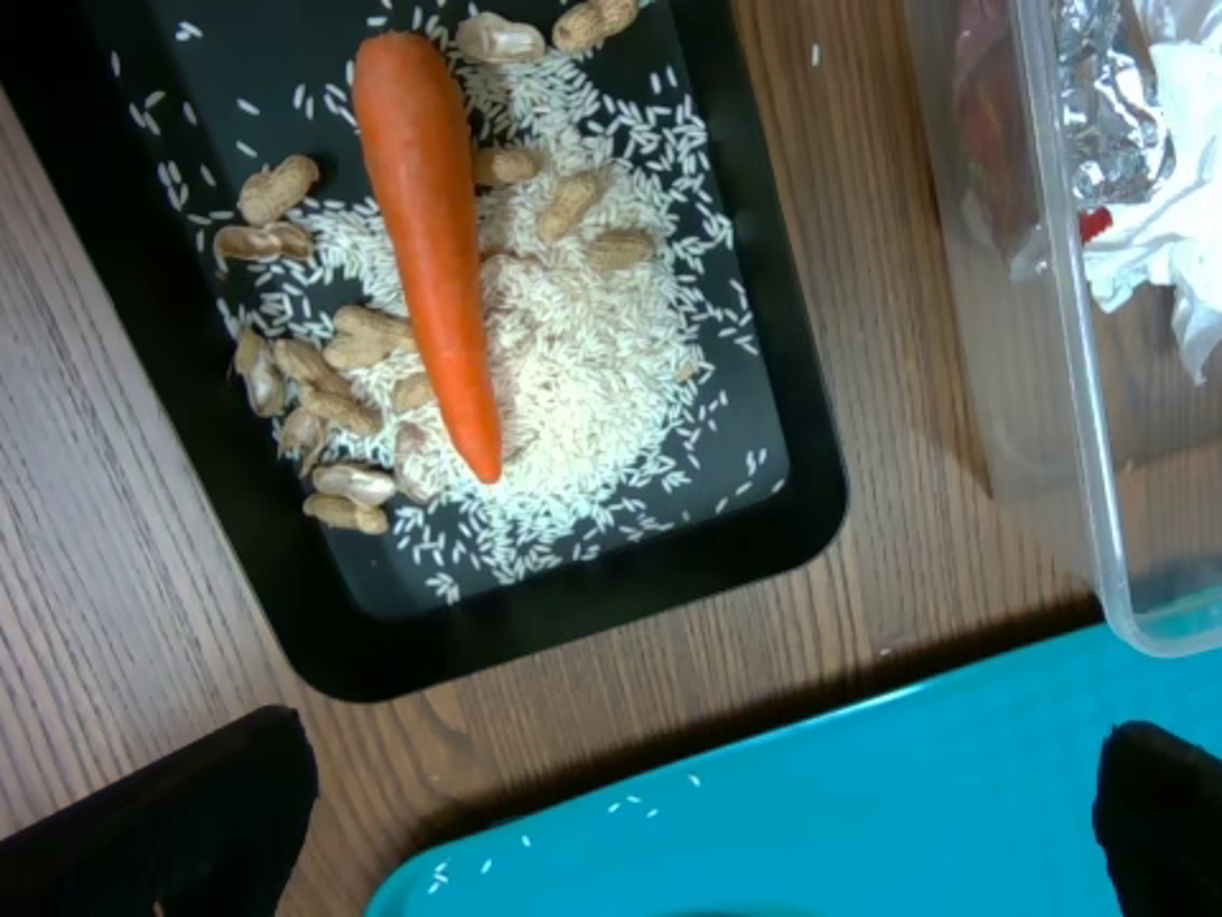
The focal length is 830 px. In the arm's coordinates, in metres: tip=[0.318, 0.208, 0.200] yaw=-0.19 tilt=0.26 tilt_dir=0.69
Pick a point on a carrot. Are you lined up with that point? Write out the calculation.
Carrot: pixel (408, 98)
Where the gripper would land: (610, 412)
Error right in the image ~ -0.055 m
Error up in the image ~ 0.096 m
Image right, in the arm's axes = (cos(yaw), sin(yaw)) = (cos(-0.19), sin(-0.19)) = (0.982, -0.189)
Image up, in the arm's axes = (-sin(yaw), cos(yaw)) = (0.189, 0.982)
Move = error right * image right + error up * image up = -0.055 * (0.982, -0.189) + 0.096 * (0.189, 0.982) = (-0.036, 0.105) m
Goal = tip + move = (0.318, 0.208) + (-0.036, 0.105) = (0.282, 0.313) m
Length of the move = sqrt((-0.036)**2 + 0.105**2) = 0.111 m
Lined up (within 0.02 m)? 0.111 >= 0.02, so no
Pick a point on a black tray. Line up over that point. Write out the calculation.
Black tray: pixel (367, 653)
Where the gripper would land: (610, 412)
Error right in the image ~ -0.086 m
Error up in the image ~ -0.081 m
Image right, in the arm's axes = (cos(yaw), sin(yaw)) = (cos(-0.19), sin(-0.19)) = (0.982, -0.189)
Image up, in the arm's axes = (-sin(yaw), cos(yaw)) = (0.189, 0.982)
Move = error right * image right + error up * image up = -0.086 * (0.982, -0.189) + (-0.081) * (0.189, 0.982) = (-0.100, -0.063) m
Goal = tip + move = (0.318, 0.208) + (-0.100, -0.063) = (0.218, 0.145) m
Length of the move = sqrt((-0.100)**2 + (-0.063)**2) = 0.118 m
Lined up before moving (within 0.02 m)? 0.118 >= 0.02, so no
